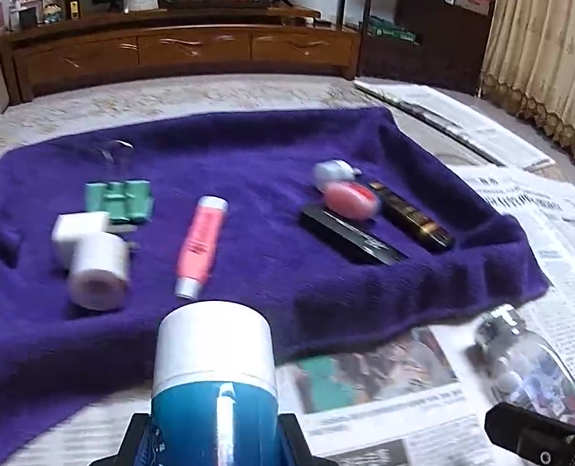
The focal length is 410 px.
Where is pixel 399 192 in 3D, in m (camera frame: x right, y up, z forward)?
(0.093, 0.036, 0.331)

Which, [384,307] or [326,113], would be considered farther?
[326,113]

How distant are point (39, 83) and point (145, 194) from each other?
6.385ft

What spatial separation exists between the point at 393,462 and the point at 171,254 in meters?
0.165

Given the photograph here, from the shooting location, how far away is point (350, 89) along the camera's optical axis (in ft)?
1.908

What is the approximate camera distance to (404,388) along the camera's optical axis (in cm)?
18.5

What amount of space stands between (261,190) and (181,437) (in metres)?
0.228

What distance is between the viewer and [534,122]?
234.6cm

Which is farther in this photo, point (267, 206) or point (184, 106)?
point (184, 106)

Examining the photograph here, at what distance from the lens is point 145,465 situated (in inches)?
3.23

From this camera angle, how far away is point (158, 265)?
22.3 cm

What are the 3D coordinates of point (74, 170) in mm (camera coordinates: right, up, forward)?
(-159, 55, 282)

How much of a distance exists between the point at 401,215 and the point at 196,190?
14.6cm

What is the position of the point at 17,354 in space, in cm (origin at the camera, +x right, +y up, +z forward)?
(-10.6, -4.5, 13.0)

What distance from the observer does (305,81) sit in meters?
2.058

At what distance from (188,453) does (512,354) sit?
0.572 ft

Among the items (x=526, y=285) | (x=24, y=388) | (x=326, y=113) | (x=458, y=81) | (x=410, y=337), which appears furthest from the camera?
(x=458, y=81)

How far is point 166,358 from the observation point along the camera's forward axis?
0.101 m

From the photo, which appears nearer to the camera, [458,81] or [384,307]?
[384,307]

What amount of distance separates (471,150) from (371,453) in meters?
0.421

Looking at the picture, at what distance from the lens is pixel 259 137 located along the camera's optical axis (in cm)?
35.0

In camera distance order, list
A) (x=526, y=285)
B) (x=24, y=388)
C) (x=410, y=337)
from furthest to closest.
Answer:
1. (x=526, y=285)
2. (x=410, y=337)
3. (x=24, y=388)

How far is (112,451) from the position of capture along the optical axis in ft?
0.450
